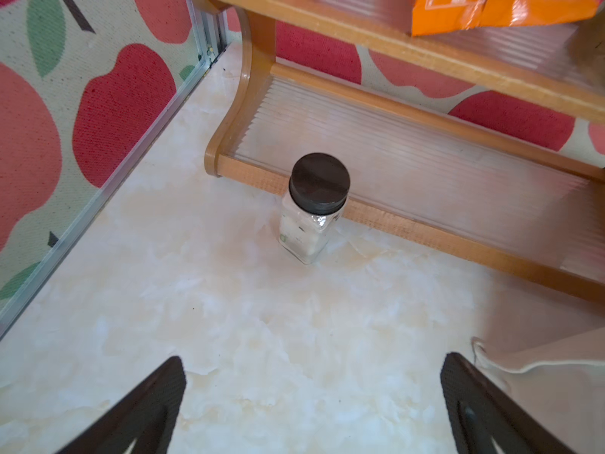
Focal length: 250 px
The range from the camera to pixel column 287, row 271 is 252 mm.
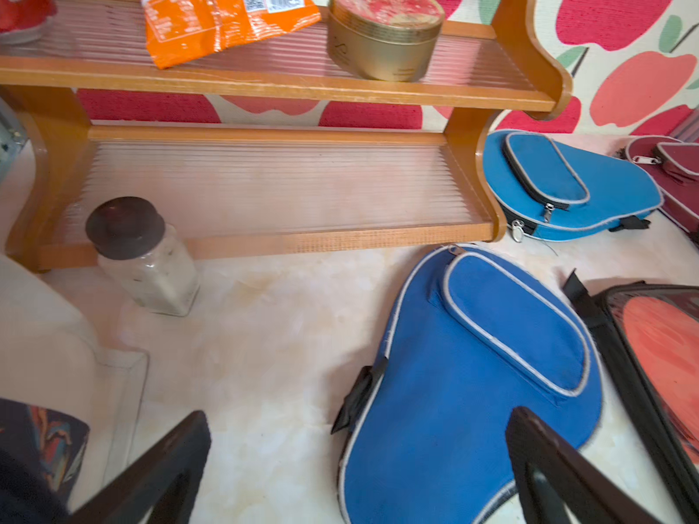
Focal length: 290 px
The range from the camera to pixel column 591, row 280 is 366 mm.
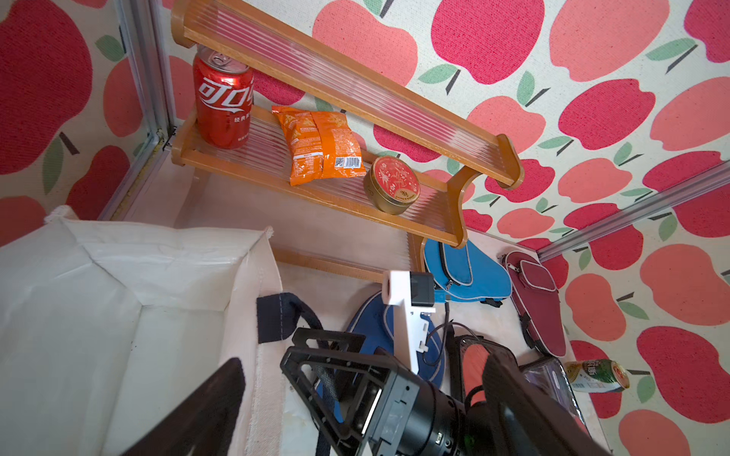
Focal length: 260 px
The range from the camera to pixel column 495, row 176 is 399 mm.
